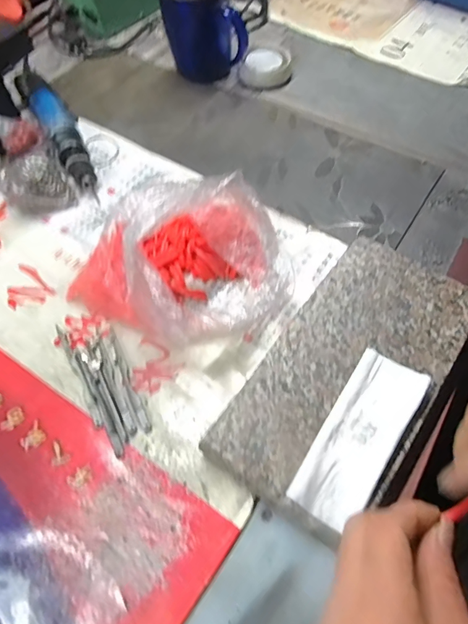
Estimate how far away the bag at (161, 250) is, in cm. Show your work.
Edge pixels: (70, 288), (278, 288)
Physical span across the line of sight ~ 18.6 cm
Span in the image = 278 - 70 = 208 px
Focal length ~ 410 px
Depth = focal length * physical span / span in the image = 410 * 18.6 / 208 = 36.7 cm
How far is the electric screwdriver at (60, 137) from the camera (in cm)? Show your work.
Edge pixels: (22, 66), (97, 190)
Physical span across the line of sight ~ 17.9 cm
Span in the image = sqrt((97 - 22)**2 + (190 - 66)**2) = 145 px
Depth = focal length * physical span / span in the image = 410 * 17.9 / 145 = 50.6 cm
